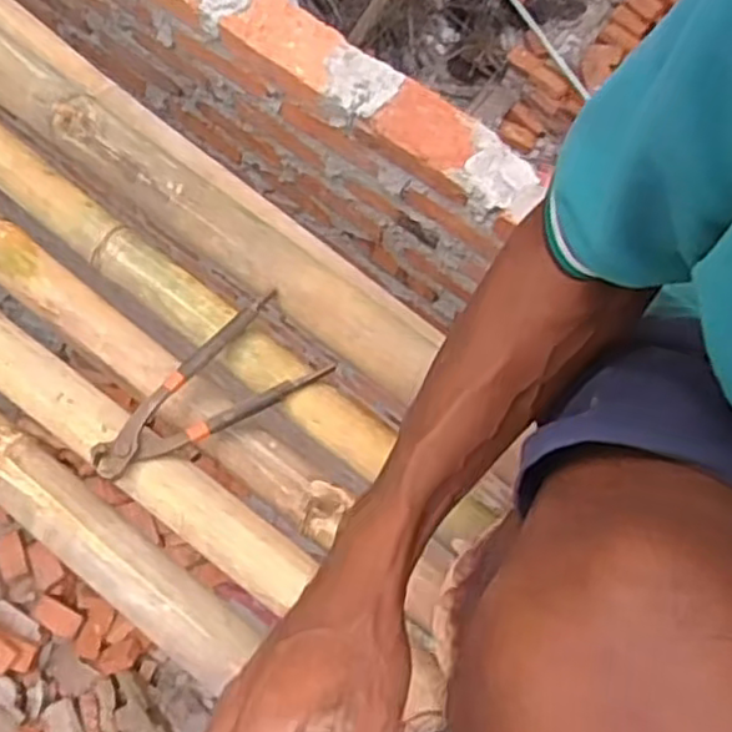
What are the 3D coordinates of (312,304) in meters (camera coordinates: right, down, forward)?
(-0.049, -0.056, 0.742)

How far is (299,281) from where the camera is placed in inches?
29.34

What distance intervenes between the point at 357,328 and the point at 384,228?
344 mm

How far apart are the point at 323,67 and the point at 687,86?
2.304 ft

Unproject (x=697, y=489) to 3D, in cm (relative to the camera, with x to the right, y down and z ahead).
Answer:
(11.5, 4.3, 28.7)

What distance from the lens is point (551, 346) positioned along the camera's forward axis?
16.98 inches

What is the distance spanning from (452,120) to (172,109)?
0.48 metres

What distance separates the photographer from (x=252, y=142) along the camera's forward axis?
3.614ft

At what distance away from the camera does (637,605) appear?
9.22 inches

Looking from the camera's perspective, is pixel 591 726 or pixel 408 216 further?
pixel 408 216

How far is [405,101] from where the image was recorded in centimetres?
89.4

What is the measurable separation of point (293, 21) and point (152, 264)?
35.8 centimetres

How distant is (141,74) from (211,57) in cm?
21.3

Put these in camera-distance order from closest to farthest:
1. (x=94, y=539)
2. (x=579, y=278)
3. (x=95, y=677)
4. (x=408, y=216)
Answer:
(x=579, y=278)
(x=94, y=539)
(x=408, y=216)
(x=95, y=677)

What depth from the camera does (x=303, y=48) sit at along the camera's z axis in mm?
911

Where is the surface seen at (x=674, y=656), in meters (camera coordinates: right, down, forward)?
(0.084, 0.079, 0.227)

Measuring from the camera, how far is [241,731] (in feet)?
1.31

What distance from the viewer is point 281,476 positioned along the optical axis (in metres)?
0.72

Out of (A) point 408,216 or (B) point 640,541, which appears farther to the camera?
(A) point 408,216

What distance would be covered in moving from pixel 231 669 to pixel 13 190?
49.8 centimetres

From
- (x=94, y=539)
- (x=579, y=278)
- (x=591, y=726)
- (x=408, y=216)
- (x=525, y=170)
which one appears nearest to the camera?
(x=591, y=726)

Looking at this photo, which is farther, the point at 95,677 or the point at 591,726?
the point at 95,677

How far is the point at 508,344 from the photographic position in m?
0.43
